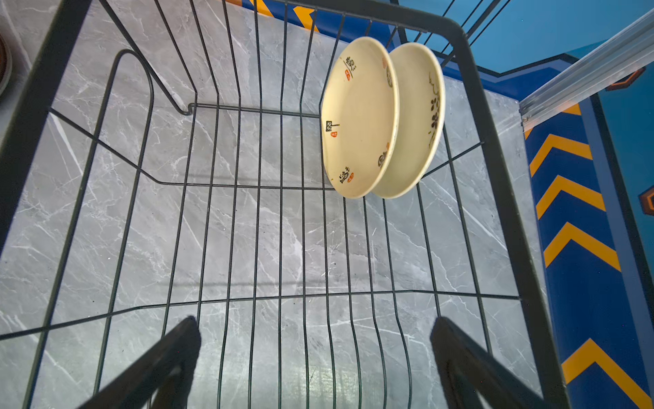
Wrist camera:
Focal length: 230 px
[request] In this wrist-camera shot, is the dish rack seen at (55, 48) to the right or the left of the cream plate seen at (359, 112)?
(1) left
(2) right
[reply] (1) left
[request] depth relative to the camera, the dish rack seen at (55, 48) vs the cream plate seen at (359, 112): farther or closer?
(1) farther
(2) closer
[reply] (2) closer
